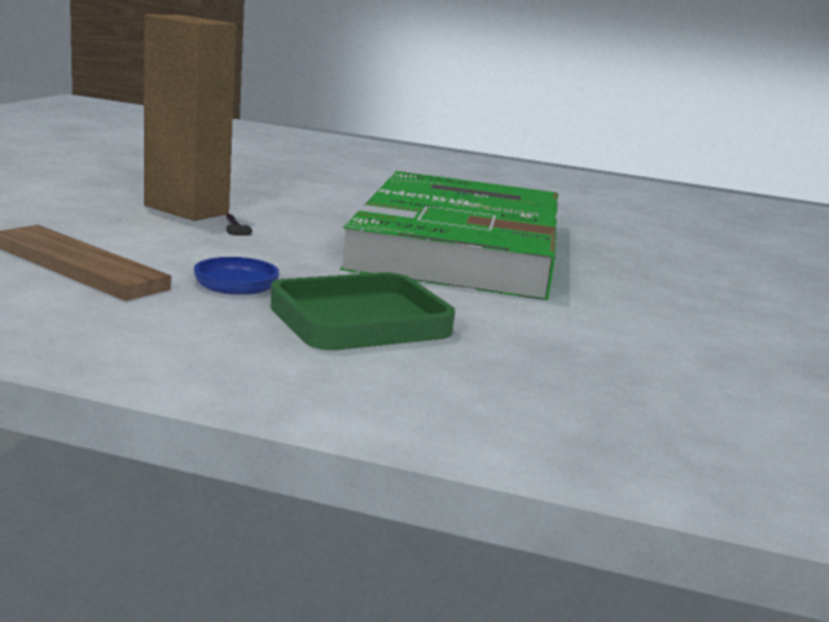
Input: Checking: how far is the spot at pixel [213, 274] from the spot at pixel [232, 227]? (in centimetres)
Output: 11.2
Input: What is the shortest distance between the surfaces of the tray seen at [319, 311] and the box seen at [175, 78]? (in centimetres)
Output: 18.6
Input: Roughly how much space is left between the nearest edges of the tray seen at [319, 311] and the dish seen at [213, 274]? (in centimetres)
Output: 1.4
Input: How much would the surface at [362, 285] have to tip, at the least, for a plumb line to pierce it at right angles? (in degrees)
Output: 89
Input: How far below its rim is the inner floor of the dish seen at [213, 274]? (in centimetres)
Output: 0.7
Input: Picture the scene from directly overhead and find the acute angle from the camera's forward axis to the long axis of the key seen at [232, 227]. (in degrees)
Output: 23
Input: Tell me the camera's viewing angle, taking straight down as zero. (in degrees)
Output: 70
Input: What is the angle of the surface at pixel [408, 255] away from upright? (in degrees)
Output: 0
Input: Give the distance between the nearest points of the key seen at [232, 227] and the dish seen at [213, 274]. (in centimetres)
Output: 8.4
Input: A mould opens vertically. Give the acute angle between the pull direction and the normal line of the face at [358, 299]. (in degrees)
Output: 1
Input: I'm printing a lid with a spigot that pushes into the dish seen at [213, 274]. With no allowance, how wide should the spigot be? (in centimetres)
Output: 4.9
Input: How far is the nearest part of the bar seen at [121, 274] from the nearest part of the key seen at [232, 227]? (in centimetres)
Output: 11.7
